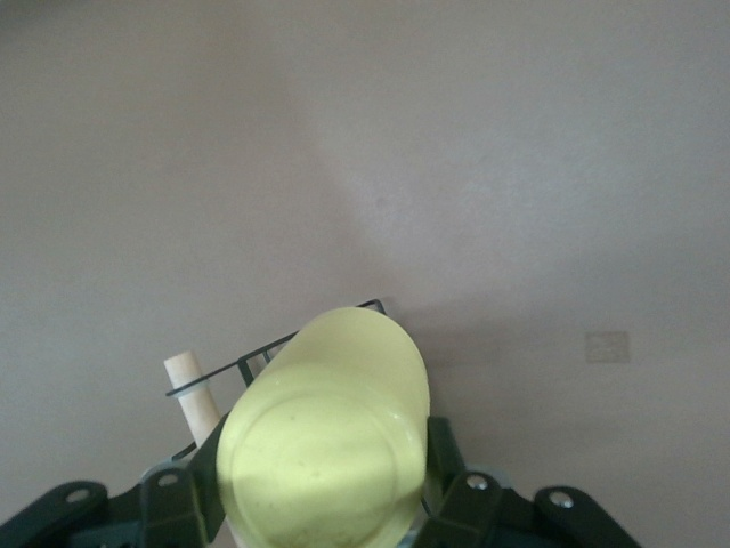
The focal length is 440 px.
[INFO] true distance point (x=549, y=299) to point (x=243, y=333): 24.9 centimeters
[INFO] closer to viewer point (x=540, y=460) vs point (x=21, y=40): point (x=540, y=460)
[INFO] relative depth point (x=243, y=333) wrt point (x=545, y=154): 5.0 centimeters
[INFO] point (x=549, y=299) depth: 33.0 centimeters
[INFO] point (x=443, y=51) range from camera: 34.0 centimeters
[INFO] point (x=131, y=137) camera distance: 39.4 centimeters
